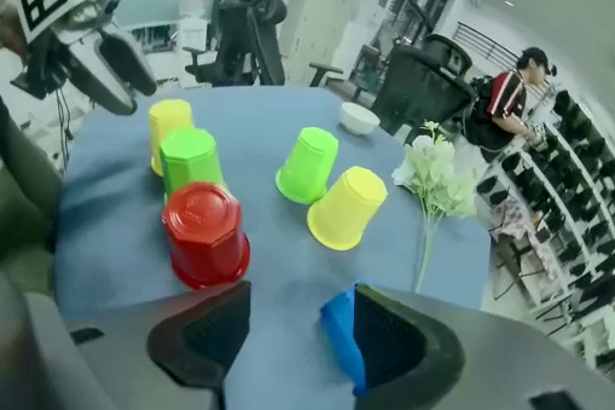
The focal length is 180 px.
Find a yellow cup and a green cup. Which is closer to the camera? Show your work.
Yellow cup: at (340, 218), depth ≈ 18.4 cm
Green cup: at (301, 179), depth ≈ 21.7 cm
Compare the depths: 18.4 < 21.7
Answer: yellow cup
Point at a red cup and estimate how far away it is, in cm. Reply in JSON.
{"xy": [202, 215], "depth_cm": 10.1}
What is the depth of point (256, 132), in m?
0.311
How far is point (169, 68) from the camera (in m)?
1.777
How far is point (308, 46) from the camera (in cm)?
231.5
